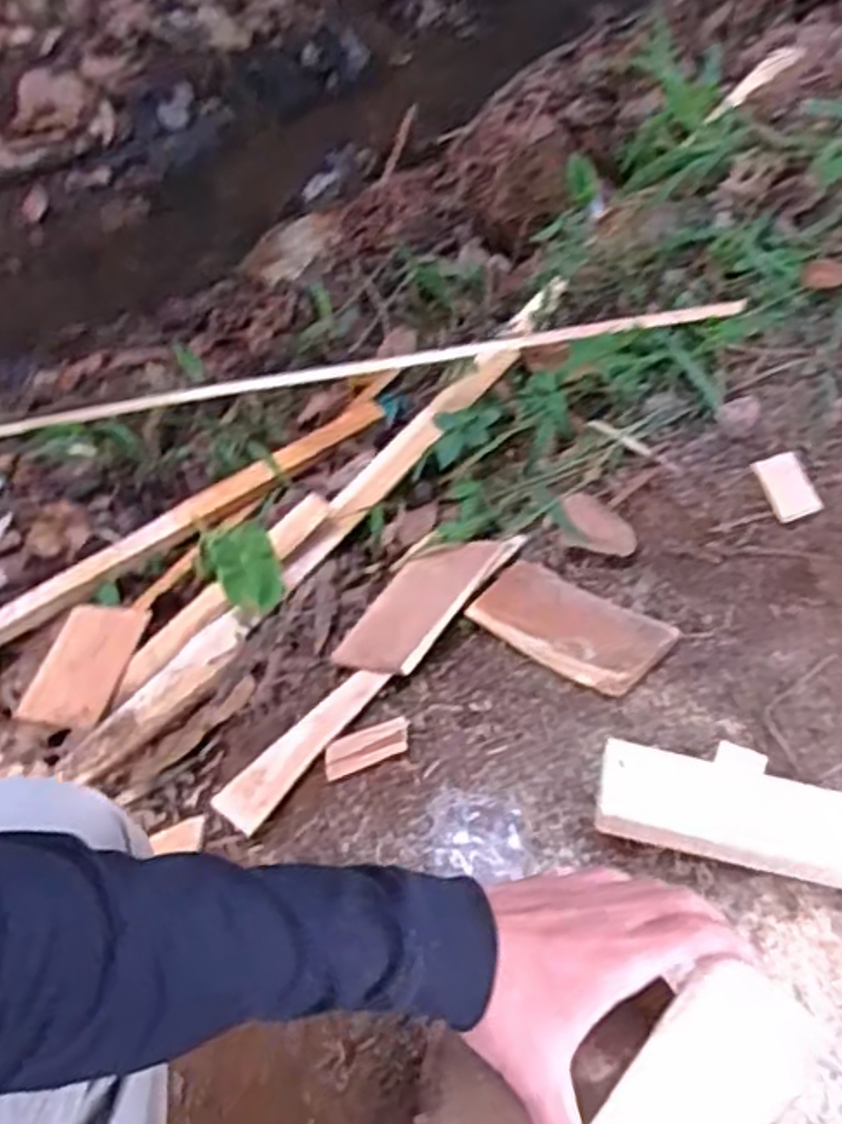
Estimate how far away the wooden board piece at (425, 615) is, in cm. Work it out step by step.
Edges: (331, 661), (520, 541)
Physical span ≈ 22.0 cm
Span in pixels = √((520 - 331)² + (661 - 541)²) = 224 px
Focal length ≈ 980 px
Distance = focal length · physical span / span in pixels = 980 · 22.0 / 224 = 96.2 cm
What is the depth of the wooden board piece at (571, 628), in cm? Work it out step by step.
Edges: (486, 587), (656, 667)
Physical span ≈ 16.8 cm
Span in pixels = √((656 - 486)² + (667 - 587)²) = 188 px
Distance = focal length · physical span / span in pixels = 980 · 16.8 / 188 = 87.6 cm
